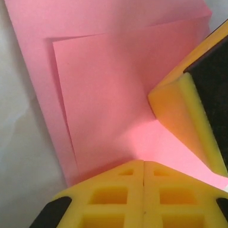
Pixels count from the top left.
Measured sideways from the fingers, the position of the paper at (103, 20) is 0.016 m to the left.
In the pointing direction, the distance still to close between the jaws and the paper at (103, 20) is 0.024 m.
On the wrist cam picture, the paper at (103, 20) is away from where the fingers aim, vertically, by 0.055 m up.
